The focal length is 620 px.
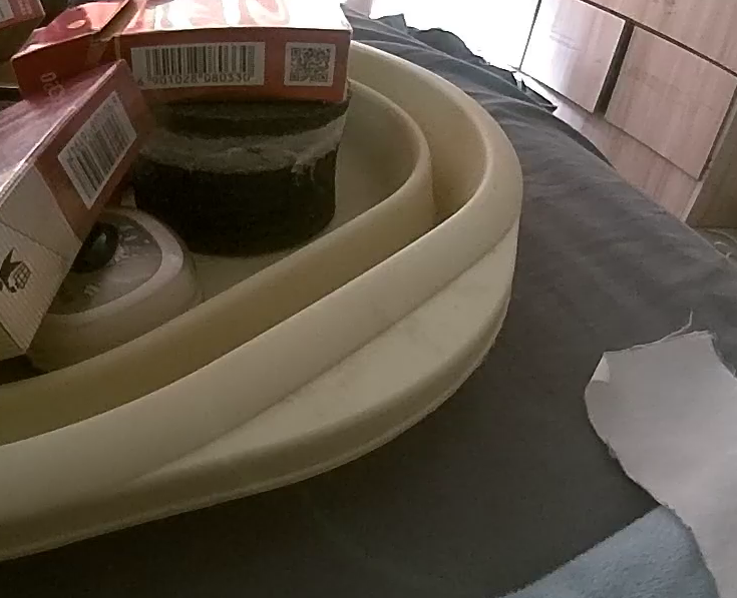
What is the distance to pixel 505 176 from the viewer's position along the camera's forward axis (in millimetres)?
170

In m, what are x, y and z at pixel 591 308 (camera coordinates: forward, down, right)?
(0.206, 0.000, 0.076)

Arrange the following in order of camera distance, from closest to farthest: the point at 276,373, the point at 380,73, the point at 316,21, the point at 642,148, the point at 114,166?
the point at 276,373 < the point at 114,166 < the point at 316,21 < the point at 380,73 < the point at 642,148

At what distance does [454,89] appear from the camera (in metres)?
0.21

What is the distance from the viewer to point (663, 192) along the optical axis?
1.59 metres

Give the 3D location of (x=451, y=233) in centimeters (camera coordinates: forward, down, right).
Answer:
(14.4, -1.6, 1.9)

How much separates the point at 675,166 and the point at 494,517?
1.66 metres

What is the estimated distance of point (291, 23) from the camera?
0.502ft

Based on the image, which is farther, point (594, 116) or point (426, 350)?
point (594, 116)

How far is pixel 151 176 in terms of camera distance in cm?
16.4

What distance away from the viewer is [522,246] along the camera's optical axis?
23.1 cm

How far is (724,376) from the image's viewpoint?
0.614 ft

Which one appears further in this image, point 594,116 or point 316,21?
point 594,116

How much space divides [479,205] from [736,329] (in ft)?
0.43

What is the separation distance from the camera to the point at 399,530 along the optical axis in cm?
12.9

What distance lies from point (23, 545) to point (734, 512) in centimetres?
16.8

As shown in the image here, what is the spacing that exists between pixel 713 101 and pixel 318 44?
159.5 cm
